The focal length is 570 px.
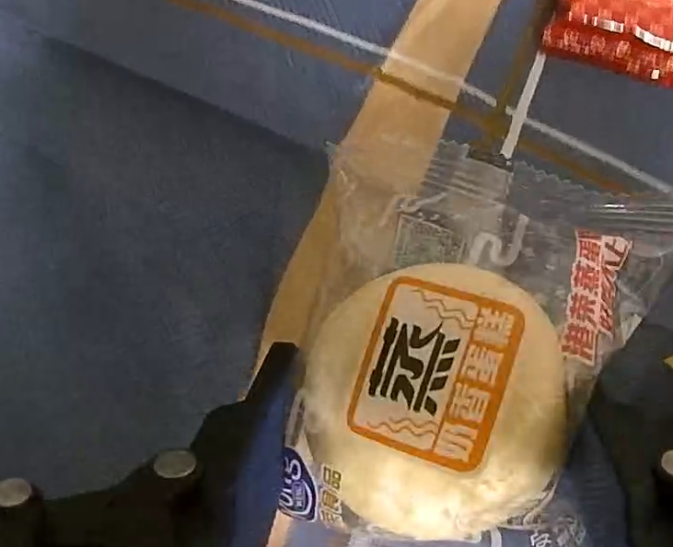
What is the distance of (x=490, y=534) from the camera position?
98 millimetres

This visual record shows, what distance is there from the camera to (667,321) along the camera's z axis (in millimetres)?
148

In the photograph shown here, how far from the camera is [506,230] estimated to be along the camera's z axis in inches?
4.26

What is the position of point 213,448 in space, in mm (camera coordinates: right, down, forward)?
(-21, 29, 89)

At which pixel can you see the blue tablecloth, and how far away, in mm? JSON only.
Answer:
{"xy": [101, 132], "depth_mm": 171}

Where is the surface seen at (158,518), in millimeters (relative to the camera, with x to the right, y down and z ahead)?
(-26, 34, 72)

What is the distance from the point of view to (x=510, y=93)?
0.16 metres

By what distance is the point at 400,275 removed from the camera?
10.1 centimetres

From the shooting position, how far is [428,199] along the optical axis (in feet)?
0.38

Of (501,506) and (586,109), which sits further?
(586,109)

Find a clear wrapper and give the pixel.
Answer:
(437, 400)

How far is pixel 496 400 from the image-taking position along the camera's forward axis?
0.300ft

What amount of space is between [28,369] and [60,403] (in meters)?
0.02

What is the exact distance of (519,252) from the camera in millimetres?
105

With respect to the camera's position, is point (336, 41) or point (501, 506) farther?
point (336, 41)

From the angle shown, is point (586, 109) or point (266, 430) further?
point (586, 109)

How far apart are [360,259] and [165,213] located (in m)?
0.08

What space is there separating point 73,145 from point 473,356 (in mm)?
147

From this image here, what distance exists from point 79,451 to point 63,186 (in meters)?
0.08
